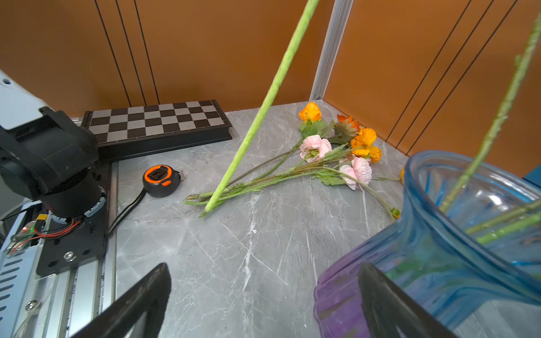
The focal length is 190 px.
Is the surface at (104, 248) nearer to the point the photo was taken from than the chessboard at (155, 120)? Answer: Yes
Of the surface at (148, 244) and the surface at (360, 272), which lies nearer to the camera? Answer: The surface at (360, 272)
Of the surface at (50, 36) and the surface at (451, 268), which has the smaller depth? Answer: The surface at (451, 268)
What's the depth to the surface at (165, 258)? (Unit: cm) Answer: Approx. 27.7 centimetres
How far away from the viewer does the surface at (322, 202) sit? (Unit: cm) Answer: Approx. 39.0 centimetres
